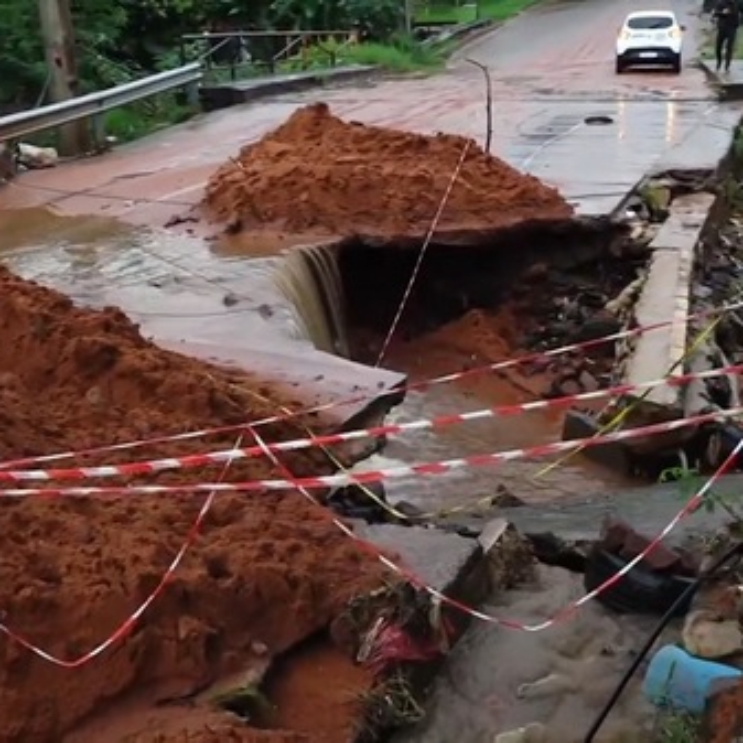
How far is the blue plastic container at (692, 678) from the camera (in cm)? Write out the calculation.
Endpoints: (655, 652), (737, 682)
Real span ≈ 25.9 cm
Span in pixels = √((737 − 655)² + (682 − 652)²) = 87 px
Focal length ≈ 1240 px
Depth = focal length × real span ÷ span in pixels = 1240 × 25.9 ÷ 87 = 369.1 cm
